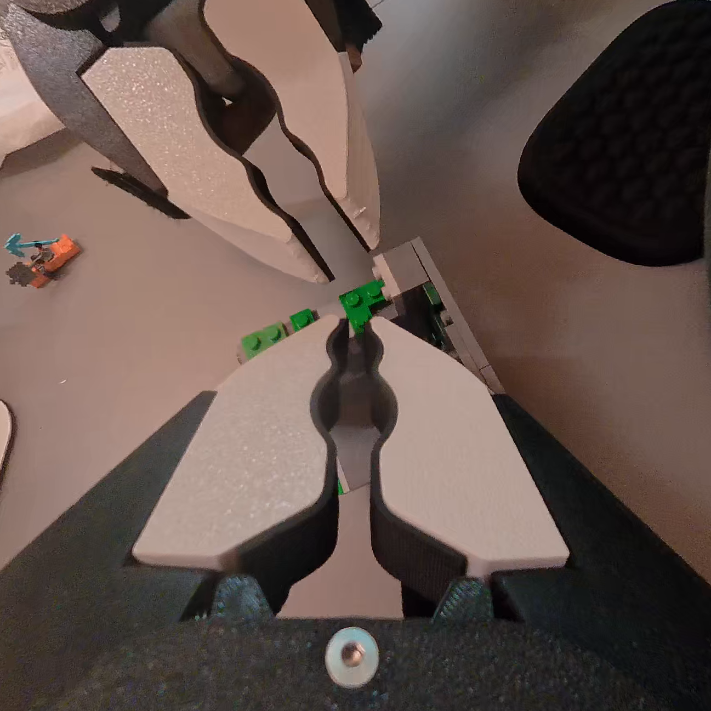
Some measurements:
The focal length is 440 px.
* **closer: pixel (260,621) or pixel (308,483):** pixel (260,621)
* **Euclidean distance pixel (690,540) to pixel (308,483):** 22.7 centimetres
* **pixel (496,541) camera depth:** 6.6 centimetres
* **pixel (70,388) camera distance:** 30.5 centimetres
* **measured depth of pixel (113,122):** 13.3 centimetres
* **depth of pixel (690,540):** 21.1 centimetres
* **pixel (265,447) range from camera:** 8.1 centimetres
